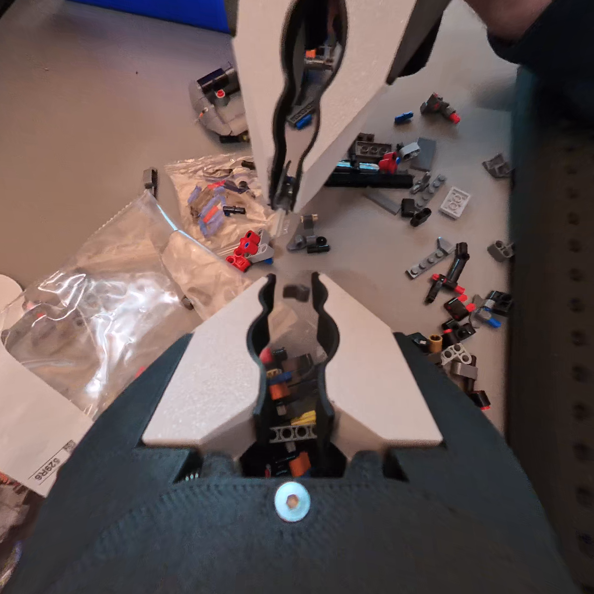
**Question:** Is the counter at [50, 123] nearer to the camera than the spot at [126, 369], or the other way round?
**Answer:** The spot at [126, 369].

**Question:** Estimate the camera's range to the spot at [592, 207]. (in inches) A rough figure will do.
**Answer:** Around 8 inches.

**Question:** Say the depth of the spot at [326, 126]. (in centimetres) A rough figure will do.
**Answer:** Around 12 centimetres.

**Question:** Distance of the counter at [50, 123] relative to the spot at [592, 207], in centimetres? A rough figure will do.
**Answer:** Around 43 centimetres.

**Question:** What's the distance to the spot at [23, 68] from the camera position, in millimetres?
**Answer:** Around 267 millimetres.

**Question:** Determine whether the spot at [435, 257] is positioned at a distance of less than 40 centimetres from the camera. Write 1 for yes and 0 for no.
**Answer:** 1

